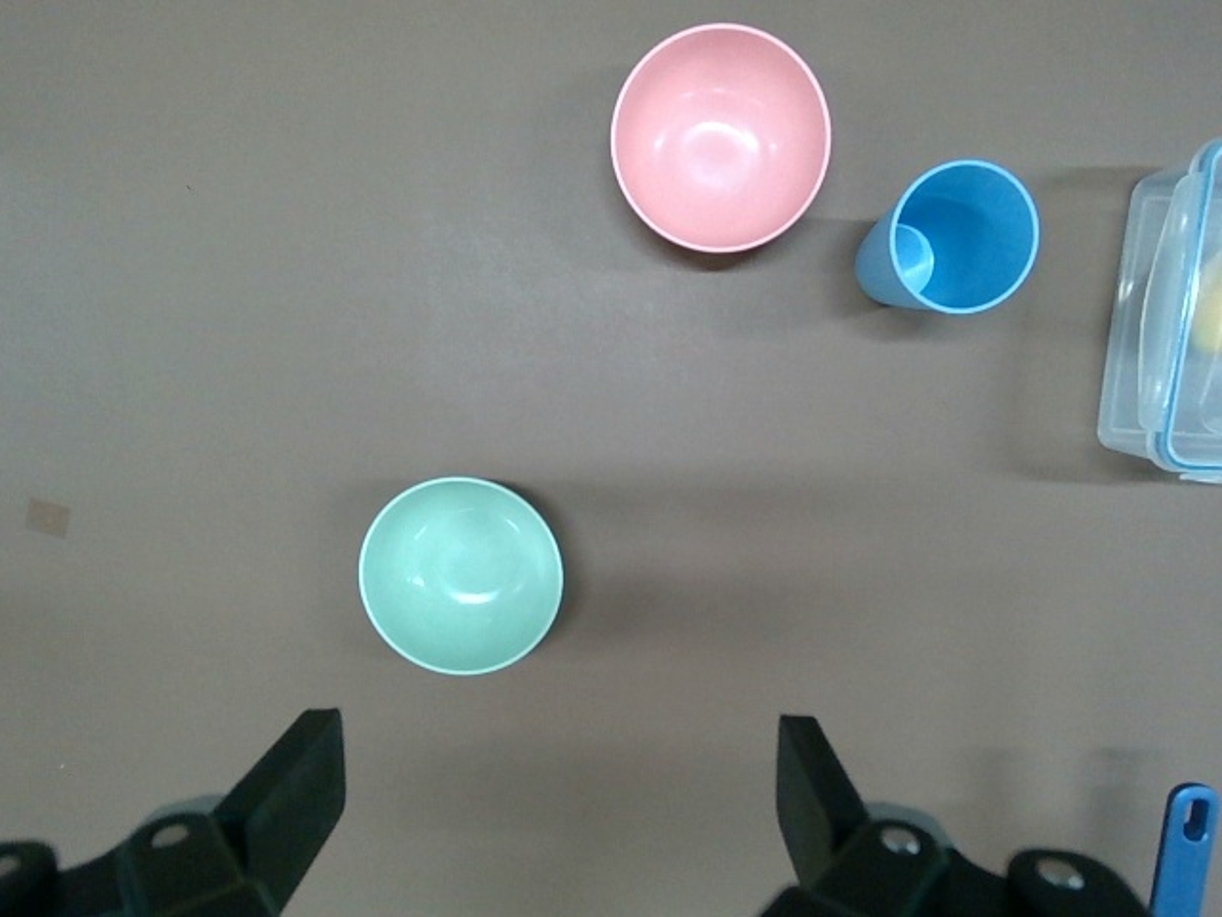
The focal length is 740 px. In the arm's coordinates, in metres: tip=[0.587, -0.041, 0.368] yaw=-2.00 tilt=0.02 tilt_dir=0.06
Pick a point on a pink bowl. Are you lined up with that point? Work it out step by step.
Pink bowl: pixel (718, 136)
Where the gripper would land: (601, 494)
Gap right in the image ≈ 0.083 m
Gap up in the image ≈ 0.242 m
Image right, in the arm's axes = (cos(yaw), sin(yaw)) = (cos(-2.00), sin(-2.00)) = (-0.416, -0.909)
Image up, in the arm's axes = (-sin(yaw), cos(yaw)) = (0.909, -0.416)
Move = gap right * image right + gap up * image up = 0.083 * (-0.416, -0.909) + 0.242 * (0.909, -0.416) = (0.185, -0.176) m
Target = tip + move = (0.587, -0.041) + (0.185, -0.176) = (0.772, -0.217) m
Length of the move = sqrt(0.185^2 + (-0.176)^2) = 0.255 m
Lined up (within 0.02 m)? 0.255 >= 0.02, so no
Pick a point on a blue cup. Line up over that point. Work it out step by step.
Blue cup: pixel (953, 239)
Where the gripper would land: (601, 494)
Gap right in the image ≈ 0.234 m
Gap up in the image ≈ 0.170 m
Image right, in the arm's axes = (cos(yaw), sin(yaw)) = (cos(-2.00), sin(-2.00)) = (-0.416, -0.909)
Image up, in the arm's axes = (-sin(yaw), cos(yaw)) = (0.909, -0.416)
Move = gap right * image right + gap up * image up = 0.234 * (-0.416, -0.909) + 0.170 * (0.909, -0.416) = (0.057, -0.283) m
Target = tip + move = (0.587, -0.041) + (0.057, -0.283) = (0.644, -0.324) m
Length of the move = sqrt(0.057^2 + (-0.283)^2) = 0.289 m
Lined up before the move (within 0.02 m)? 0.289 >= 0.02, so no
